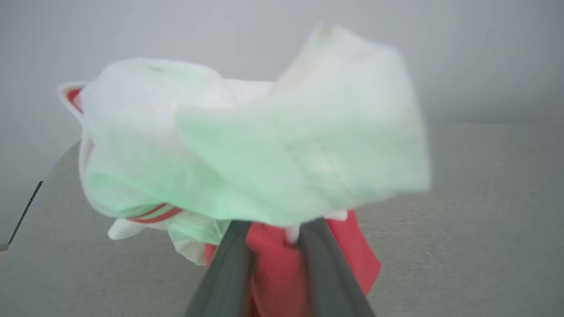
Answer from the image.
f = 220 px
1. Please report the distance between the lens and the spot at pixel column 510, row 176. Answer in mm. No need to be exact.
The estimated depth of the spot at pixel column 510, row 176 from the camera is 308 mm.
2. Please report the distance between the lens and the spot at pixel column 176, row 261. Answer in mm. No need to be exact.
The estimated depth of the spot at pixel column 176, row 261 from the camera is 211 mm.
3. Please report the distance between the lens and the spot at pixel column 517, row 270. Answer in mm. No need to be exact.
The estimated depth of the spot at pixel column 517, row 270 from the camera is 224 mm.
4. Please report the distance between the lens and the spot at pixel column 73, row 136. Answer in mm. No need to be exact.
The estimated depth of the spot at pixel column 73, row 136 from the camera is 505 mm.
